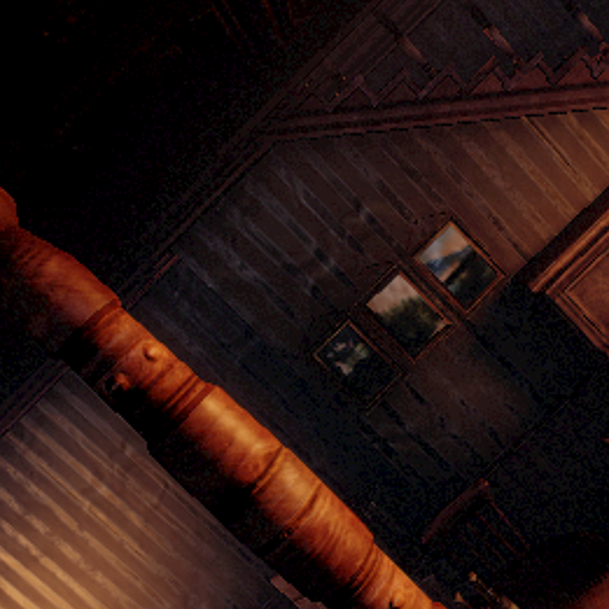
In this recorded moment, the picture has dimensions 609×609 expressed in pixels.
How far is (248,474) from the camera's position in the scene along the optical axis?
1889 mm

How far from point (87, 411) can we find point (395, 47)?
4293 millimetres

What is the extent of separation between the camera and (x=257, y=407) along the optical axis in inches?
278

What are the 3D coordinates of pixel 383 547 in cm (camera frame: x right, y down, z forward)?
(67, 197, 598)

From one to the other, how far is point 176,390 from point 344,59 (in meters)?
5.21

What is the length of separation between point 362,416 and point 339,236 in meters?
1.38

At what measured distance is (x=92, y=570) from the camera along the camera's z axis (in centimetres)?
735

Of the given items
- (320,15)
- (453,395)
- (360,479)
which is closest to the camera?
(320,15)

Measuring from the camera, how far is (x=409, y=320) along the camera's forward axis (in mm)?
5531

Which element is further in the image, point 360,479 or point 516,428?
point 360,479

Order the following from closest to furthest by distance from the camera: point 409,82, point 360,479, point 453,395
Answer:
point 409,82
point 453,395
point 360,479

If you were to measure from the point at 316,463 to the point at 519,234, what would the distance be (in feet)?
9.88

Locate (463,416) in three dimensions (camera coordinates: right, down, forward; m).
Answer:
(1.25, 0.87, 5.65)

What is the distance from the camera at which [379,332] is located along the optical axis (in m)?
5.55

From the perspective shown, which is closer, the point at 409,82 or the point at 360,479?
the point at 409,82

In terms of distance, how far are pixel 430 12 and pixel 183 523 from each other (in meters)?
5.18

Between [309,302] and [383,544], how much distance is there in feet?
6.87

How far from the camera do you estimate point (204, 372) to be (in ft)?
23.1

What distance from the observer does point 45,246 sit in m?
1.93

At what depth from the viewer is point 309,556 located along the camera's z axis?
6.24ft

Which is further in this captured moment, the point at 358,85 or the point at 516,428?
the point at 516,428

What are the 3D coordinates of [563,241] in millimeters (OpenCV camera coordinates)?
(1845, -441, 5096)
